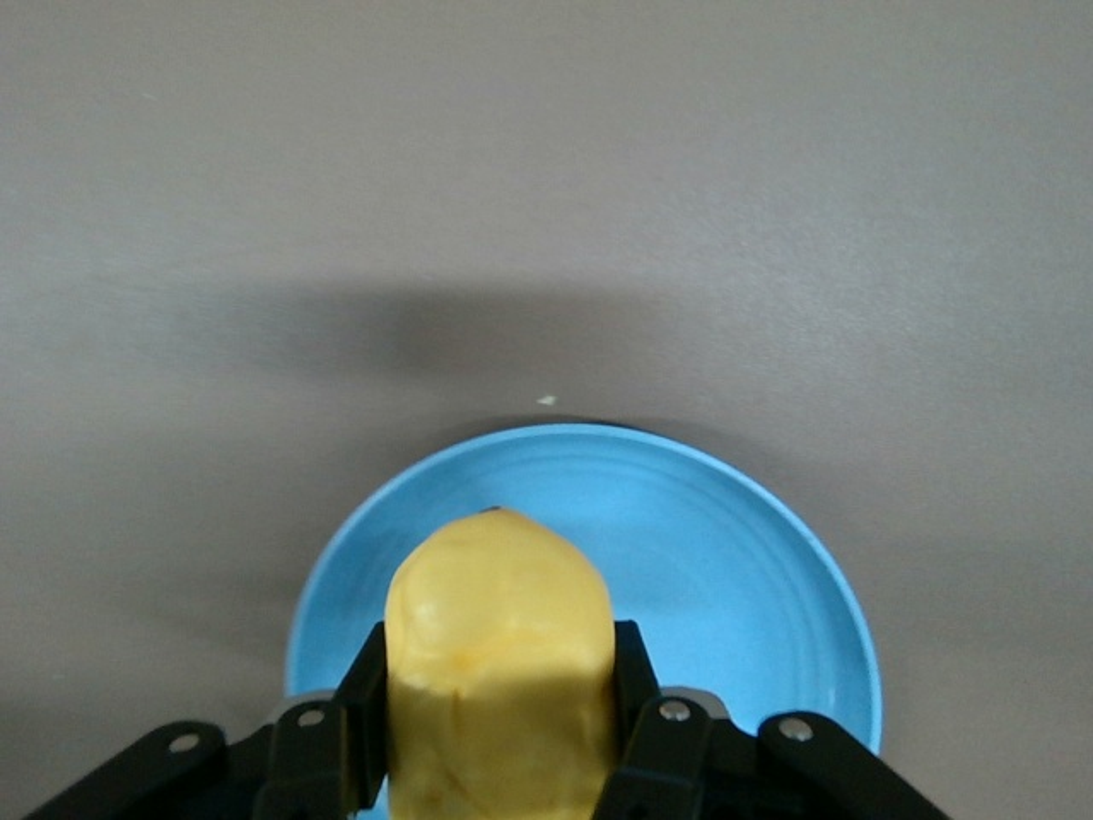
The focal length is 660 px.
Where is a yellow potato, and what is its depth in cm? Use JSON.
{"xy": [499, 607], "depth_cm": 13.4}
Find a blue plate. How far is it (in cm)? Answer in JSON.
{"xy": [745, 610], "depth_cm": 23.1}
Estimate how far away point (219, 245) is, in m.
0.23
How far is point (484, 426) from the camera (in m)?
0.23
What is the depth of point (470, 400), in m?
0.23
